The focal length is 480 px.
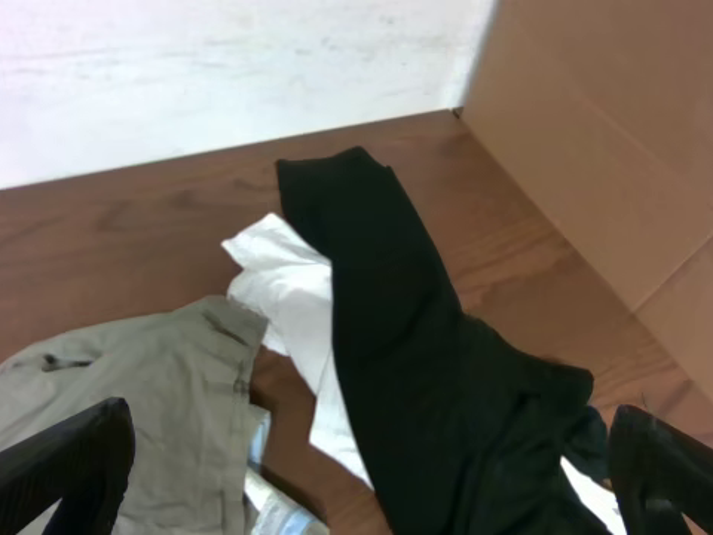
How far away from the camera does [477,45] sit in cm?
72.1

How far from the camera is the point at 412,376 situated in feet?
1.466

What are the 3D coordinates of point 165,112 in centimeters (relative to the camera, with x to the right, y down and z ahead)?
(-23.5, -19.1, 59.6)

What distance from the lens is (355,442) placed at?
16.96 inches

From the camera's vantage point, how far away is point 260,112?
2.148 feet

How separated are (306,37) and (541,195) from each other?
15.10 inches

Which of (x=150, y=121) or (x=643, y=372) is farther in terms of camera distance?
(x=150, y=121)

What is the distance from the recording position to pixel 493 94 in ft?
2.339

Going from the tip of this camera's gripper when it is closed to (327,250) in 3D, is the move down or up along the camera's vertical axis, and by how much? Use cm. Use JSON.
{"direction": "up", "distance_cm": 5.4}

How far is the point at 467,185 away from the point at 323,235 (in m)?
0.249

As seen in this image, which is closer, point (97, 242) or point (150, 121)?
point (97, 242)

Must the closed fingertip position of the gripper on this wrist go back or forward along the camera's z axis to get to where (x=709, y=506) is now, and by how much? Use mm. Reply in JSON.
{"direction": "back", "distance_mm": 28}

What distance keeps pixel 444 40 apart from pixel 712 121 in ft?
1.230

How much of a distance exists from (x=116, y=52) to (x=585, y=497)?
62.9 cm

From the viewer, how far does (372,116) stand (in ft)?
2.461

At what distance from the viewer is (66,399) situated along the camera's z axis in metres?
0.404

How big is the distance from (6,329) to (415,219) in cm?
46.0

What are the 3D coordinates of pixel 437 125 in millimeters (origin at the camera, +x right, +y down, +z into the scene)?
(132, -230, 777)

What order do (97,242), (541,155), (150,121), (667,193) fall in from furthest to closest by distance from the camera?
(541,155) > (150,121) > (97,242) > (667,193)

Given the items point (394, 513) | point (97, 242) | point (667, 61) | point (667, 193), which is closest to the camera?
point (394, 513)

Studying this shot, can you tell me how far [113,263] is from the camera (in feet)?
1.758

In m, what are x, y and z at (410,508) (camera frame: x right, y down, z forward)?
(0.045, 0.199, 0.396)

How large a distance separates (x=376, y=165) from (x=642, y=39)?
0.341 metres

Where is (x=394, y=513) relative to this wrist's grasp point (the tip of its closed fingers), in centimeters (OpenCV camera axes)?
(2.9, 17.1, 30.7)

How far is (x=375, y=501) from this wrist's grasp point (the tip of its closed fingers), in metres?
0.370

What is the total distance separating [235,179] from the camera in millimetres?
641
